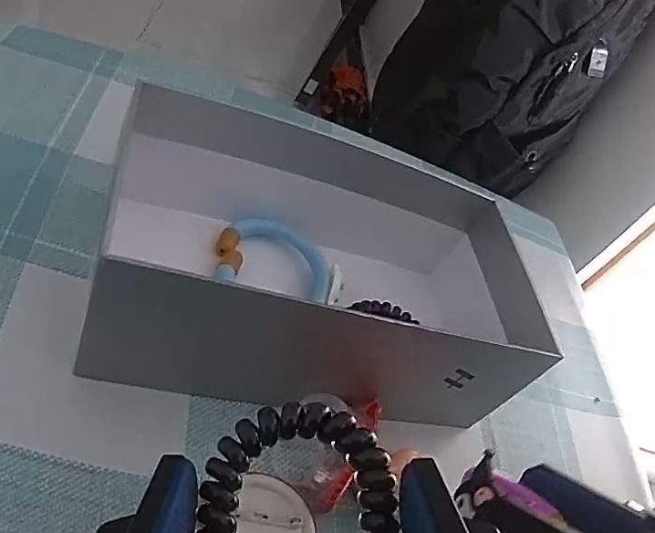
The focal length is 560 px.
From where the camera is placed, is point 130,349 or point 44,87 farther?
point 44,87

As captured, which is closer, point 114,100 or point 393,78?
point 114,100

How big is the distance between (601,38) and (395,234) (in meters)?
0.380

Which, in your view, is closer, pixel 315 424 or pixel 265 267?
pixel 315 424

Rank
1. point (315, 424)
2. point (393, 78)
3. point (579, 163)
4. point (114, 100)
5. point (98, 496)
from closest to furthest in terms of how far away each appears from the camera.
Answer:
point (315, 424) → point (98, 496) → point (114, 100) → point (579, 163) → point (393, 78)

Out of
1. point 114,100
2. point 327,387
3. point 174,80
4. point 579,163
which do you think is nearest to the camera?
point 327,387

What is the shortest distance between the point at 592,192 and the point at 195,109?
47.0 centimetres

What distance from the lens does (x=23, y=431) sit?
157mm

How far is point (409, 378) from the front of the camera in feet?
0.684

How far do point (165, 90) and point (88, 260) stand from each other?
0.075 metres

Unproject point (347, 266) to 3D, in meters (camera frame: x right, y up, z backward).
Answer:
(0.010, 0.000, -0.285)

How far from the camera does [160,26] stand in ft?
4.014

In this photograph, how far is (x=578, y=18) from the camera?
0.470 m

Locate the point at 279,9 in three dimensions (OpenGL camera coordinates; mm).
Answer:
(-136, 796, -1605)

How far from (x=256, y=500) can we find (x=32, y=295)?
0.368 ft

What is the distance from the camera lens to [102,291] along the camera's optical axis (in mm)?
150

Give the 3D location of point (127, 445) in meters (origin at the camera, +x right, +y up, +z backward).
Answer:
(-0.067, -0.059, -0.173)

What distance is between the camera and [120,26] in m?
1.148

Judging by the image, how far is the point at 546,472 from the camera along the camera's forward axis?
193 mm

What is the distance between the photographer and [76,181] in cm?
23.7

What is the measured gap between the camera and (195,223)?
0.252m

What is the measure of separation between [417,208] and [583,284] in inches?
14.07

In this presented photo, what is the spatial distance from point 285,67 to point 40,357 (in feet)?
4.221
